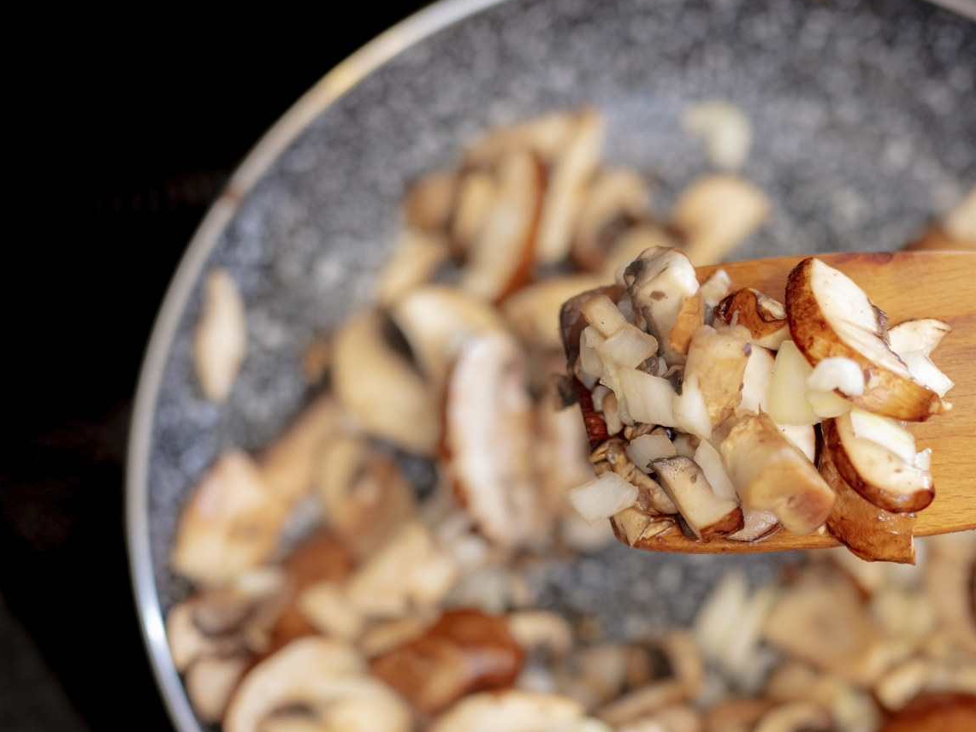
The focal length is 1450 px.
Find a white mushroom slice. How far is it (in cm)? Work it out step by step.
Location: (493, 440)
Edges: (480, 335), (507, 544)
Size in the image = √((507 - 480)² + (544 - 335)²) = 211 px
Actual size ≈ 4.9 cm
Depth = focal length × actual size / size in the image = 1450 × 4.9 / 211 = 33.7 cm
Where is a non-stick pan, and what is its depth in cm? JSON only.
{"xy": [836, 183], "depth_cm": 37.5}
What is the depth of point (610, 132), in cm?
37.3
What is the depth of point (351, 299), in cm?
36.5
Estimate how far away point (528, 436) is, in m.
0.346
